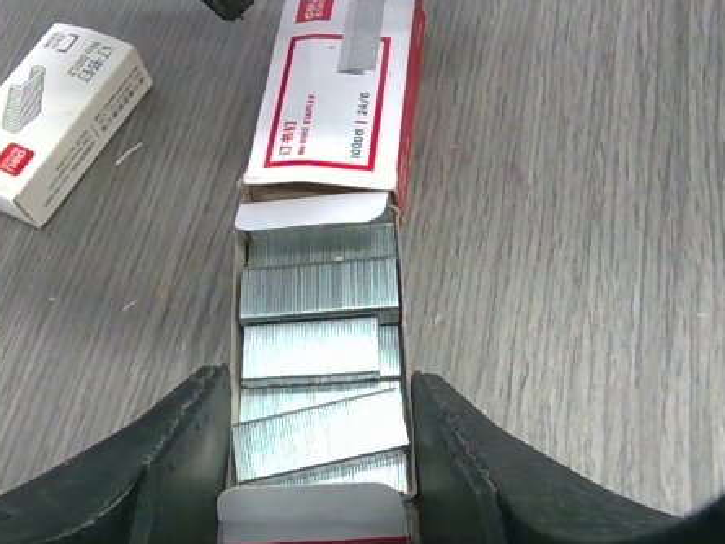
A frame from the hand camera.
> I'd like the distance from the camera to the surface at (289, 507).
0.132 m
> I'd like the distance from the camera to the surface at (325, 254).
0.158 m
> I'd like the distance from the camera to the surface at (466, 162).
0.183 m
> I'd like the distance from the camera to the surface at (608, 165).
0.178 m
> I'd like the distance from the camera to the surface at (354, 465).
0.139 m
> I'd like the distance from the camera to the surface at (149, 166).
0.194 m
